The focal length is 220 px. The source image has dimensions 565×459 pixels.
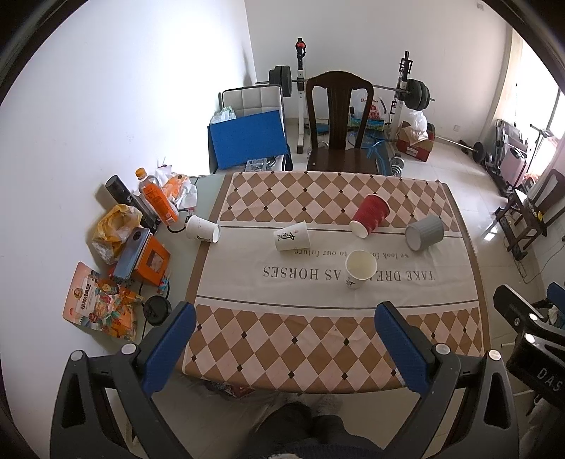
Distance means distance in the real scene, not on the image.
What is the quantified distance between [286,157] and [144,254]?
3.623 ft

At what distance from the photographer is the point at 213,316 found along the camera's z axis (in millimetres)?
498

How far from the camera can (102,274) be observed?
1.541ft

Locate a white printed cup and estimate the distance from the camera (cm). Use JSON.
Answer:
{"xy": [292, 237], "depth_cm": 53.7}

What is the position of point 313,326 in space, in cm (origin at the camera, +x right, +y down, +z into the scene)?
(6.7, 20.1, 47.0)

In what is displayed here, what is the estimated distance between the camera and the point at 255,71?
176.0 cm

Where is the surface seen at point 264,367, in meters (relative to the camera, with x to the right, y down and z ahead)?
(-0.044, 0.287, 0.426)

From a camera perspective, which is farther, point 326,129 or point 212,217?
point 326,129

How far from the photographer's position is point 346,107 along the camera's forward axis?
3.624ft

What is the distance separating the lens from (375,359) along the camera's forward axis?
41.2cm

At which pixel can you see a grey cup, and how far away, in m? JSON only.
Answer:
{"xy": [423, 232], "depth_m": 0.494}

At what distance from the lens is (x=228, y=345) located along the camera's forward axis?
45.8 cm

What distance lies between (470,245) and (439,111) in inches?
90.22

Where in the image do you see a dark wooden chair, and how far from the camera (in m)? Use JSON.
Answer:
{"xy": [338, 124], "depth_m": 1.187}

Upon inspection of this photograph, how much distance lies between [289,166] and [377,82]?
1.488 m

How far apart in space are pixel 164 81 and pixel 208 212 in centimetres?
60.3

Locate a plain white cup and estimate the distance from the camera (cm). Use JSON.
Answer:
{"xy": [203, 228], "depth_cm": 57.7}

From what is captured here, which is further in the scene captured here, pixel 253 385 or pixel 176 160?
pixel 176 160

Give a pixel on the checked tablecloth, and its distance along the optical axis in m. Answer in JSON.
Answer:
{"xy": [283, 339], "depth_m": 0.460}

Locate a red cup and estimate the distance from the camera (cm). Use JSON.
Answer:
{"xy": [370, 215], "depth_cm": 54.5}

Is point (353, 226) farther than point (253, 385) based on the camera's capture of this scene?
Yes

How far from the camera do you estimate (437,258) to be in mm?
527

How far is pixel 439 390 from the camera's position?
0.045 meters
